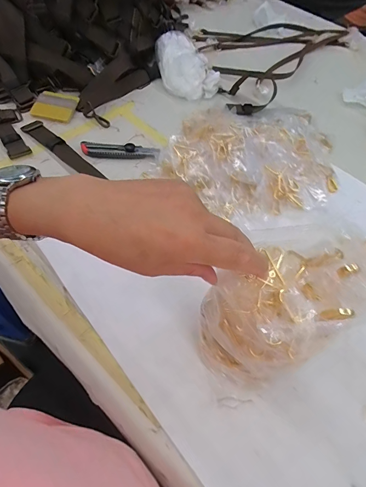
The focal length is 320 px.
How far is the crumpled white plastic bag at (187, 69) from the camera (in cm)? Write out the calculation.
Edges: (159, 37), (211, 98)
Physical span across the line of sight: about 20.5 cm
Apparent span = sqrt((211 - 159)^2 + (98 - 37)^2) = 80 px
Depth = focal length * physical span / apparent span = 320 * 20.5 / 80 = 82.0 cm
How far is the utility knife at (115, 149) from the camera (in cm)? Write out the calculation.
Edges: (81, 149), (160, 152)
Physical span across the line of sight: about 16.0 cm
Apparent span = sqrt((160 - 81)^2 + (152 - 149)^2) = 79 px
Depth = focal length * physical span / apparent span = 320 * 16.0 / 79 = 64.8 cm
